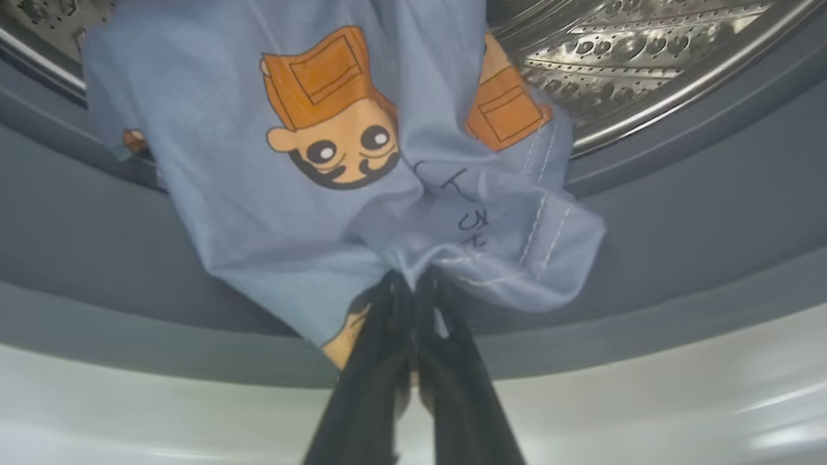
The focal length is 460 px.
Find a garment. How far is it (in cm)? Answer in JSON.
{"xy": [313, 82], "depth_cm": 14.3}
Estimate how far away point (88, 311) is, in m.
0.111
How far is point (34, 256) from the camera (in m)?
0.112
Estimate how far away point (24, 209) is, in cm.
11.9
